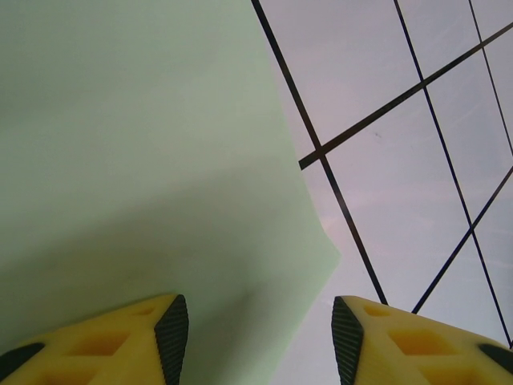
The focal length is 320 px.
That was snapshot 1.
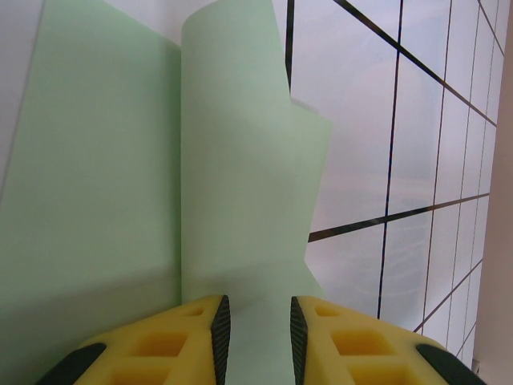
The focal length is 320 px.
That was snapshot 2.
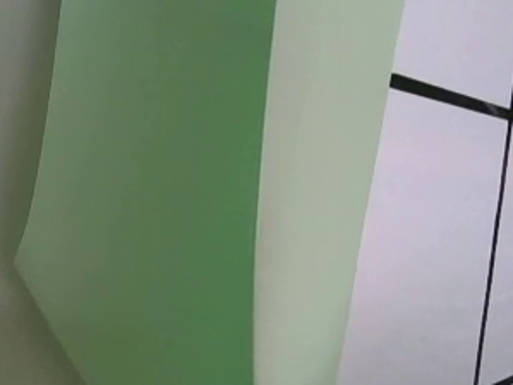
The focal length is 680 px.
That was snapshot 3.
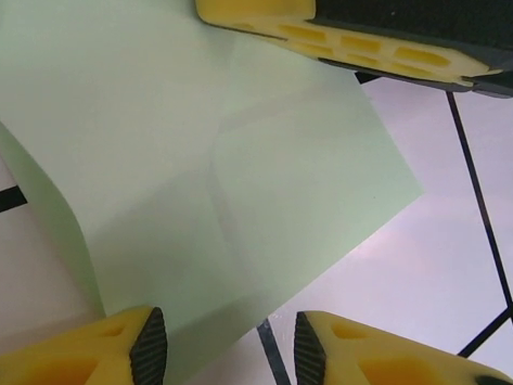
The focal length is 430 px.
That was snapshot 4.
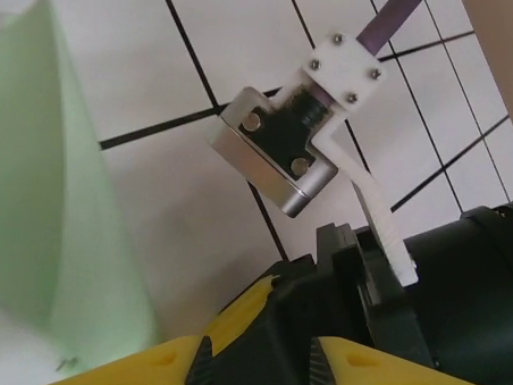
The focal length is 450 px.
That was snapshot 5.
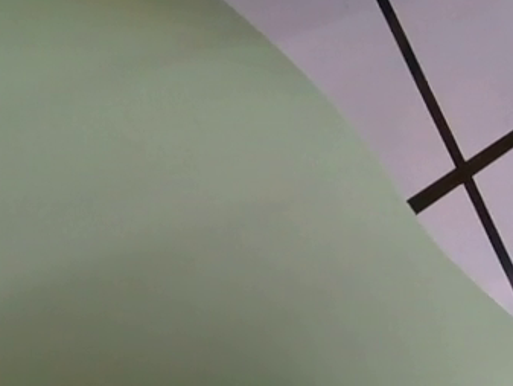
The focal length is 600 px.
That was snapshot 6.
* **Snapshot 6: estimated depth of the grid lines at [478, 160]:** 146 mm
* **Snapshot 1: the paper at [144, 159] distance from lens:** 94 mm
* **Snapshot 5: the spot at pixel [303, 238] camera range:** 247 mm
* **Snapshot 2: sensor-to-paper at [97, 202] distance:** 70 mm
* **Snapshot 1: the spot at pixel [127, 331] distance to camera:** 70 mm
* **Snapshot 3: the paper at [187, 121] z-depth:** 122 mm
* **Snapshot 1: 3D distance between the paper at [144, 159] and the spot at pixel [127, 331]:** 48 mm
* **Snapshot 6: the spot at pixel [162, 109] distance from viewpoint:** 110 mm
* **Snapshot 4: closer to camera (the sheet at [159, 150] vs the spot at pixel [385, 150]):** the sheet at [159, 150]
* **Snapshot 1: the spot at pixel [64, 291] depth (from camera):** 81 mm
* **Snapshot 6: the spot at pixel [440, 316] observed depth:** 130 mm
